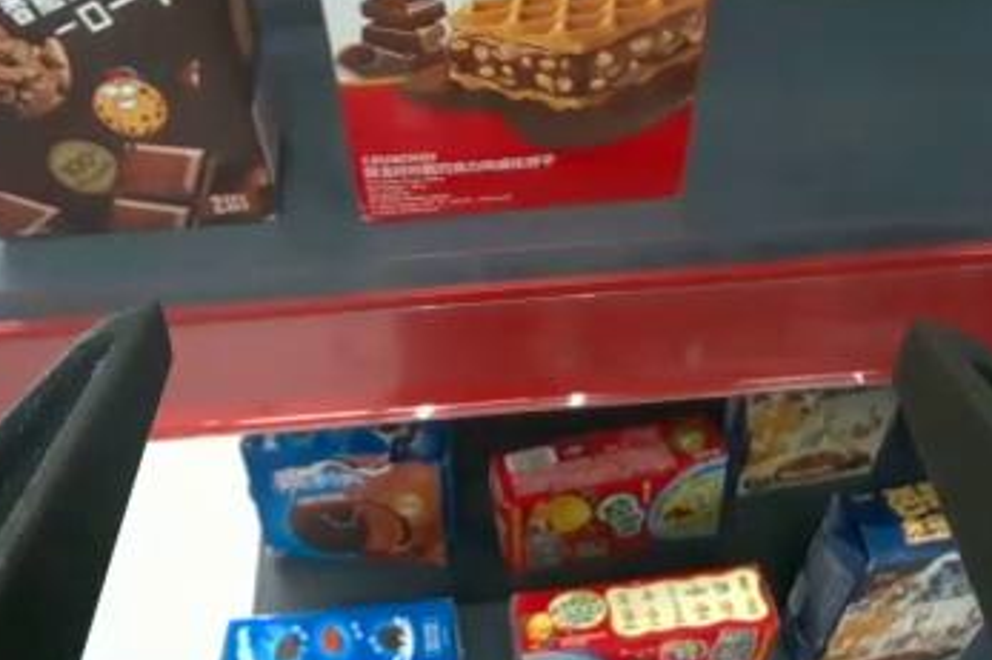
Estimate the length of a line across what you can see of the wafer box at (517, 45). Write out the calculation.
Real span ≈ 9.4 cm
Edge pixels: (333, 45), (704, 45)
Apparent span = 704 - 333 = 371 px
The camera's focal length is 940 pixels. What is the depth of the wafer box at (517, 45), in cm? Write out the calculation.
Distance from the camera = focal length × real span / apparent span = 940 × 9.4 / 371 = 23.8 cm
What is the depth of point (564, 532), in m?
0.606
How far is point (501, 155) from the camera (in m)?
0.261
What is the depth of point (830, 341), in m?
0.266
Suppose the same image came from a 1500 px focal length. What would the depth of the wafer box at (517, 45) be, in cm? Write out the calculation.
Distance from the camera = focal length × real span / apparent span = 1500 × 9.4 / 371 = 38.0 cm
